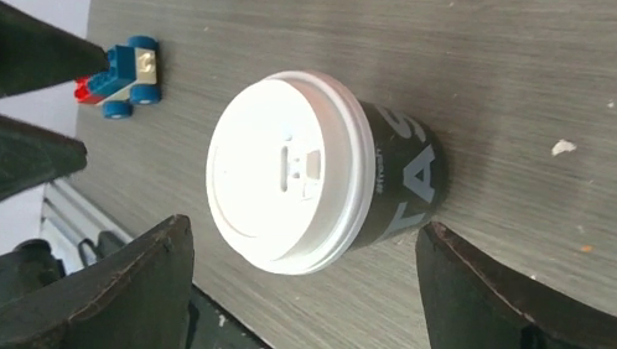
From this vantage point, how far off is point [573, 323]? Relative to the camera, point [573, 323] sits at a depth of 7.7 centimetres.
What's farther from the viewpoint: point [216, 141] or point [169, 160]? Comparing point [216, 141] with point [169, 160], the object at greater depth is point [169, 160].
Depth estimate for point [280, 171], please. In this image, the depth of point [280, 171] is roughly 22.5 centimetres.
